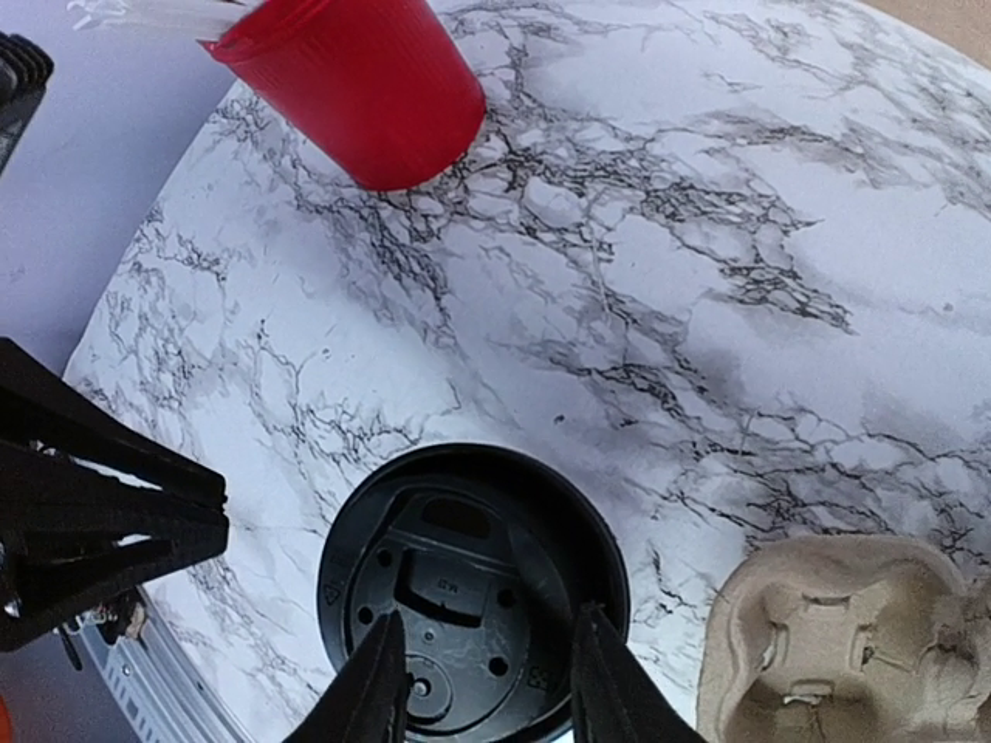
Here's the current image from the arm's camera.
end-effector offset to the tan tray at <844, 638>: right 5.9 in, down 3.5 in, forward 1.6 in
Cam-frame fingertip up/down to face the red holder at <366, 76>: up
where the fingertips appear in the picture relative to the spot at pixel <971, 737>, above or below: above
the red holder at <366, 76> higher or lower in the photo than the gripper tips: higher
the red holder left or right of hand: left
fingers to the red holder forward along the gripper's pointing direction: 8.1 in
